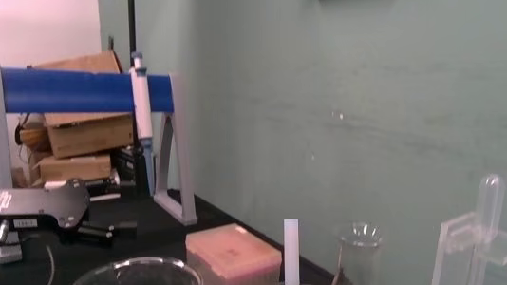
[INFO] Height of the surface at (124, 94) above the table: 0.234 meters
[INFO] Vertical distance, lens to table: 0.273 meters
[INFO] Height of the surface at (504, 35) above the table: 0.357 meters
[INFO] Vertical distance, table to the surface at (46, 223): 0.113 meters
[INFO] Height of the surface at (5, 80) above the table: 0.252 meters
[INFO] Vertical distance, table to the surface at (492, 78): 0.293 meters
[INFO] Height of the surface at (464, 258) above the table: 0.165 meters
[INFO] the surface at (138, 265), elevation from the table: 0.114 meters
